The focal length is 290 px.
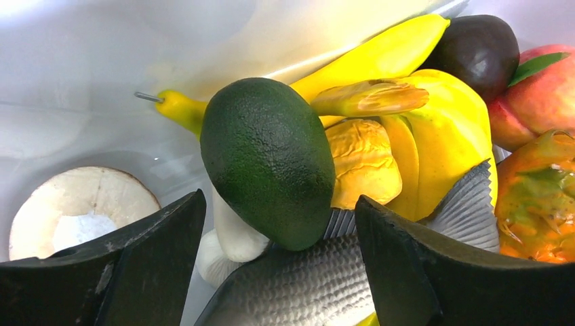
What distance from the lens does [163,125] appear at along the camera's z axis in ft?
0.549

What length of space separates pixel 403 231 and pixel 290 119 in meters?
0.058

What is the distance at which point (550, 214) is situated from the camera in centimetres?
14.5

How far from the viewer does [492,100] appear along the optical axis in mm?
192

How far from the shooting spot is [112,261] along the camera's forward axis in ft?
0.233

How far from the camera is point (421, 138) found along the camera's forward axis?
168 millimetres

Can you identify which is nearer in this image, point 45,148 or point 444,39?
point 45,148

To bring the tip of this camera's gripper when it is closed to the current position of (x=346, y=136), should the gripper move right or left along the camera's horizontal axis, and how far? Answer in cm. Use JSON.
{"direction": "right", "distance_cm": 4.0}

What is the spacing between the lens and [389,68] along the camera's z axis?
0.167 meters

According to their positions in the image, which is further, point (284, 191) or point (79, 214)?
point (79, 214)

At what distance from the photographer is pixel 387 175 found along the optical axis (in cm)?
16.7

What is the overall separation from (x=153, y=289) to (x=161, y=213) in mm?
31

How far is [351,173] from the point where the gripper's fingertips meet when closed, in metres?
0.046

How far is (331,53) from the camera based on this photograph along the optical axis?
0.592 ft

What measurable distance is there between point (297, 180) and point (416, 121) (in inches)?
3.33

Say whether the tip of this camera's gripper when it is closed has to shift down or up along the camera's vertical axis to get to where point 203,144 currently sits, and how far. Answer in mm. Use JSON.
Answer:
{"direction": "up", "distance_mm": 28}

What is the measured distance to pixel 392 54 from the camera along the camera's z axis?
16.6cm

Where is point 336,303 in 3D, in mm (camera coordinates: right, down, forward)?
(30, 76, 162)

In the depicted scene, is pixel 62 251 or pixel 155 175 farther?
pixel 155 175

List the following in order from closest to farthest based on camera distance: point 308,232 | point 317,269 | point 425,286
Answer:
point 425,286, point 308,232, point 317,269

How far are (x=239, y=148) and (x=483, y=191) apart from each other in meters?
0.135

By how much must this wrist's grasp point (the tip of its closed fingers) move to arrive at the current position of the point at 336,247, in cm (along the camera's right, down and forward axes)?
(3.3, 2.8, 2.0)

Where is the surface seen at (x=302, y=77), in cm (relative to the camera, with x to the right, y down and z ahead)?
(1.2, -5.5, 18.2)

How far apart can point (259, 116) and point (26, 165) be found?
0.129 m

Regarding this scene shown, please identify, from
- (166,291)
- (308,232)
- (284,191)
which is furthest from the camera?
(308,232)

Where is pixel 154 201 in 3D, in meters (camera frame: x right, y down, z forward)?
(-0.073, 0.020, 0.166)

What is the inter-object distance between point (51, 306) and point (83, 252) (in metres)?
0.022
